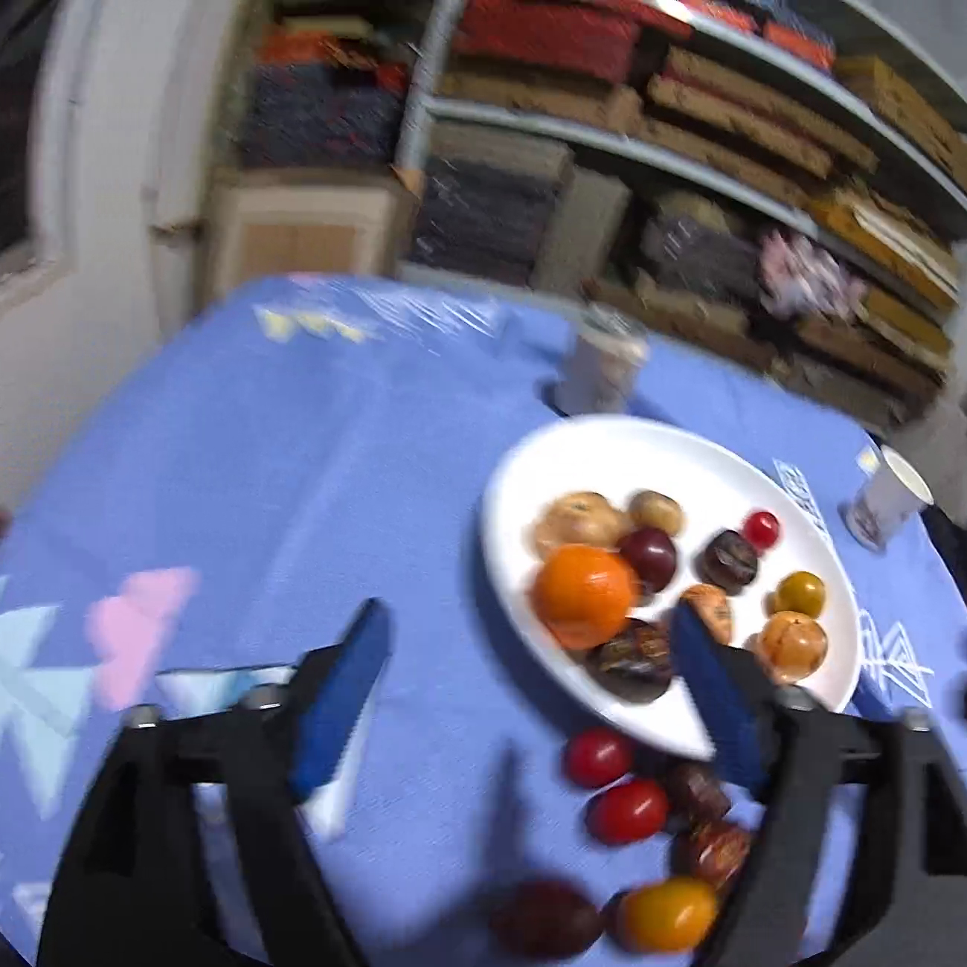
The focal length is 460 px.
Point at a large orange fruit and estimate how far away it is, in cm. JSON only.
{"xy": [582, 592], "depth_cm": 18.1}
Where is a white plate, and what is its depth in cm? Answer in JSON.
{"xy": [616, 458], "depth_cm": 32.7}
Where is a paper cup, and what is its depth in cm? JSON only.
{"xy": [897, 492], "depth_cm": 32.5}
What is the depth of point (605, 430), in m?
0.326
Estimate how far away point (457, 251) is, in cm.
118.2
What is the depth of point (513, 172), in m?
1.027
